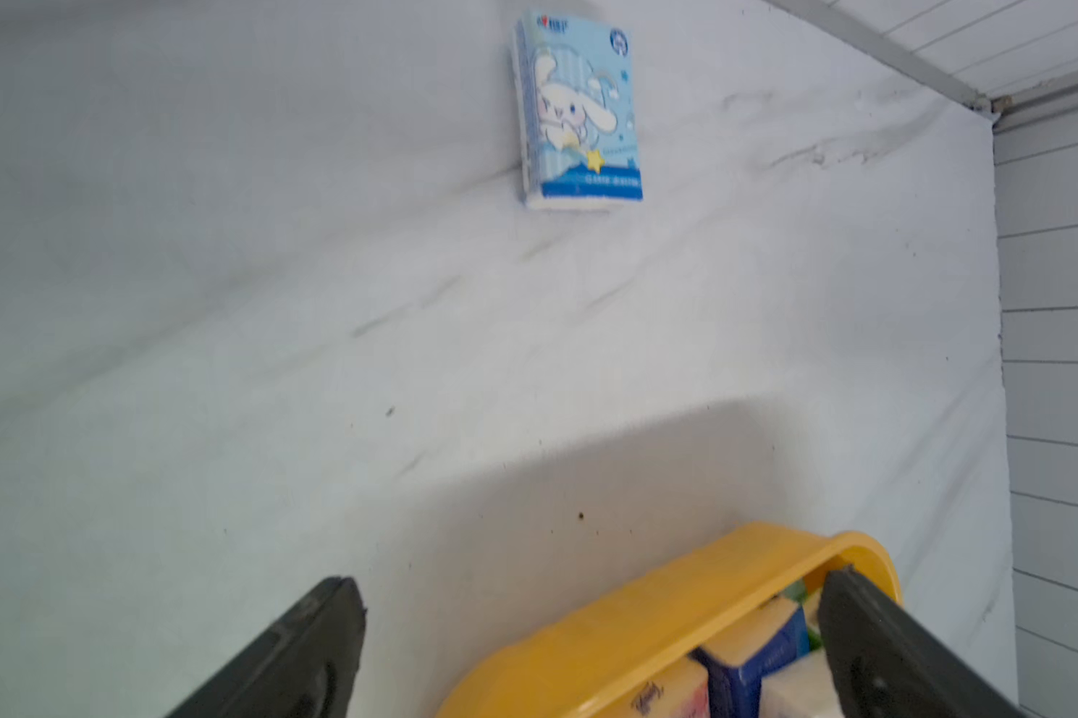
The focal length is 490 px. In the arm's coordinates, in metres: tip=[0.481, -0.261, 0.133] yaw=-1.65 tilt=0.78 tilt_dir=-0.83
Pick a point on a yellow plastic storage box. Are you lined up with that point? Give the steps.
Yellow plastic storage box: at (641, 622)
Where the gripper would land if it went straight down: (418, 478)
Offset right in the image ~ 0.079 m
Offset up in the image ~ -0.056 m
Image right, in the arm's axes = (cos(yaw), sin(yaw)) = (cos(-1.65), sin(-1.65)) = (-0.079, -0.997)
Image up, in the arm's axes = (-sin(yaw), cos(yaw)) = (0.997, -0.079)
Move = offset right * image right + offset up * image up = 0.079 * (-0.079, -0.997) + (-0.056) * (0.997, -0.079) = (-0.062, -0.074) m
Goal = tip + move = (0.481, -0.261) + (-0.062, -0.074) = (0.419, -0.335) m
Length of the move = sqrt((-0.062)**2 + (-0.074)**2) = 0.097 m
Lined up (within 0.02 m)? 0.097 >= 0.02, so no
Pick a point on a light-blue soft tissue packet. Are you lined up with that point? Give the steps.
Light-blue soft tissue packet: at (579, 110)
Where the gripper would land if it went straight down: (418, 478)
Offset right in the image ~ 0.053 m
Offset up in the image ~ 0.137 m
Image right, in the arm's axes = (cos(yaw), sin(yaw)) = (cos(-1.65), sin(-1.65)) = (-0.079, -0.997)
Image up, in the arm's axes = (-sin(yaw), cos(yaw)) = (0.997, -0.079)
Move = offset right * image right + offset up * image up = 0.053 * (-0.079, -0.997) + 0.137 * (0.997, -0.079) = (0.132, -0.064) m
Goal = tip + move = (0.481, -0.261) + (0.132, -0.064) = (0.613, -0.325) m
Length of the move = sqrt(0.132**2 + (-0.064)**2) = 0.147 m
Lined up (within 0.02 m)? 0.147 >= 0.02, so no
